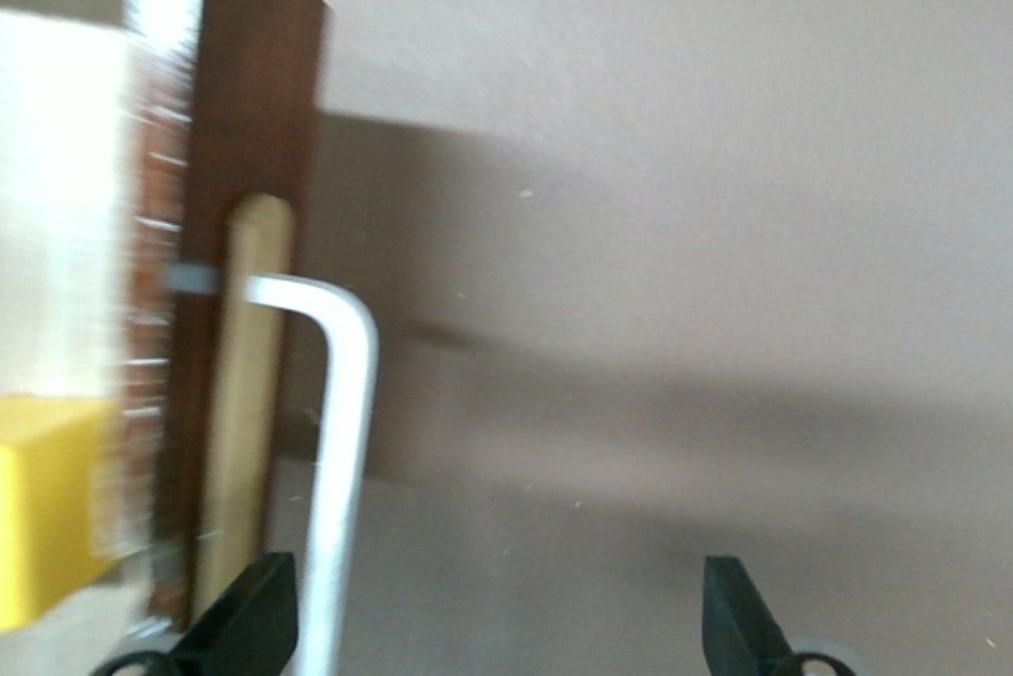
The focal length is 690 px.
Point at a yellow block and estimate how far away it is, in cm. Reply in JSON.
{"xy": [38, 451], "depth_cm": 18.2}
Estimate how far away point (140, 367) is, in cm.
14.8
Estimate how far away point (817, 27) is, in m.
0.304
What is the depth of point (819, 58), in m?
0.306
